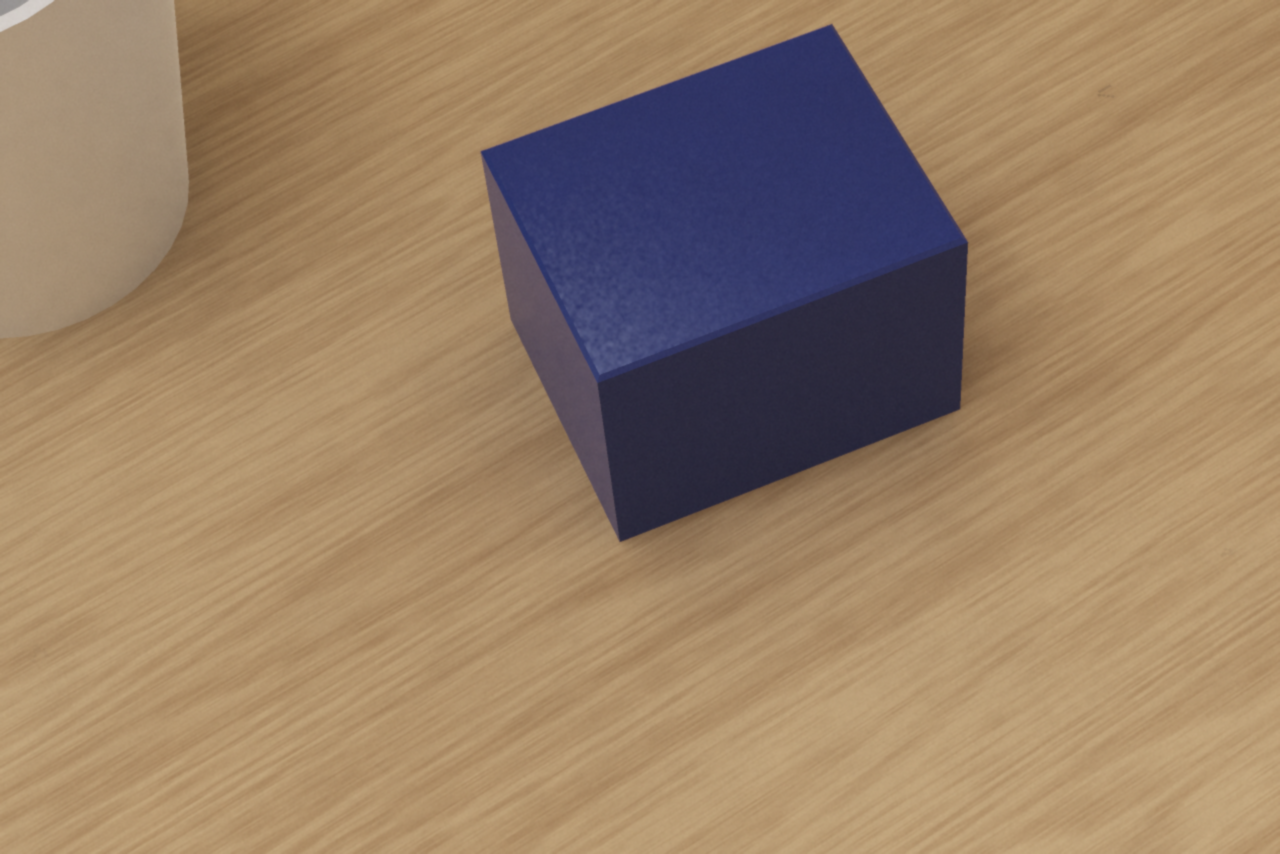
Operator: depth from camera for the box at (730, 278)
(Unit: cm)
Robot: 45.9 centimeters
Operator: how far between point (1018, 85) and the box at (730, 278)
(Unit: cm)
Robot: 11.1 centimeters
Operator: How far does point (544, 327) lie from the point of view of this shot? (Unit: cm)
Robot: 48.3 centimeters
Operator: what depth is point (136, 61) at
(Unit: cm)
Robot: 48.2 centimeters
